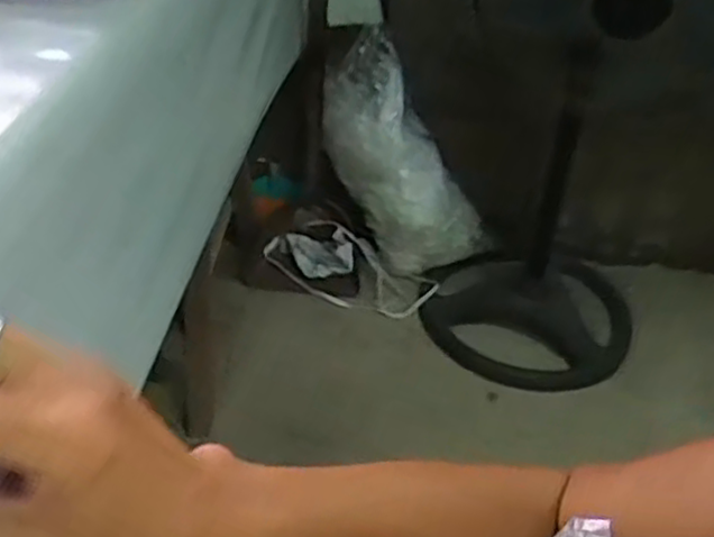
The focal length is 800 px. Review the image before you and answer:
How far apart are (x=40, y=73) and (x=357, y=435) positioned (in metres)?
1.030

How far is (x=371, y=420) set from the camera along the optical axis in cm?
147.7

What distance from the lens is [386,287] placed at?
1.707 meters

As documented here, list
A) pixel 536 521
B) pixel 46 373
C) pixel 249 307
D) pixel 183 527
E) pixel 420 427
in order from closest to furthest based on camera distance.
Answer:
pixel 46 373
pixel 183 527
pixel 536 521
pixel 420 427
pixel 249 307

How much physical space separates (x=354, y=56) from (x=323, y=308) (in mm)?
521

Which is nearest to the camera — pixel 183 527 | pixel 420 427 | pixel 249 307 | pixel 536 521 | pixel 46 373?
pixel 46 373

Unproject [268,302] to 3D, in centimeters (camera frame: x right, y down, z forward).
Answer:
(-18.3, 7.1, 167.1)

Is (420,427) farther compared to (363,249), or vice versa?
(363,249)

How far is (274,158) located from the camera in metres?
1.760

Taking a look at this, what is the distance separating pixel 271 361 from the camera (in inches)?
60.37

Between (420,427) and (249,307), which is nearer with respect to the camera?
(420,427)

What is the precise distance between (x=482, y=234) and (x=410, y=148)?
0.773 feet

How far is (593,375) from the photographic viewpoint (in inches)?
59.54

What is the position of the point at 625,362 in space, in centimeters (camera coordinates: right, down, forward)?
(50.5, 17.6, 152.2)

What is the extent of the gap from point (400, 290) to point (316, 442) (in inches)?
18.02

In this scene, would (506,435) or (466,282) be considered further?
(466,282)

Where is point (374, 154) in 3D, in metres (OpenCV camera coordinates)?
(0.035, -0.230, 1.625)

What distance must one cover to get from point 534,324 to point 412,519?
1.430 meters

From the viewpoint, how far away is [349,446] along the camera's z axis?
146.9 centimetres

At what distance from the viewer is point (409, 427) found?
148.9 cm

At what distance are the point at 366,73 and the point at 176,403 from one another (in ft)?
2.519

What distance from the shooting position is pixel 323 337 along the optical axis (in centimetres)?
158.8

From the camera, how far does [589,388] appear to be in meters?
1.502
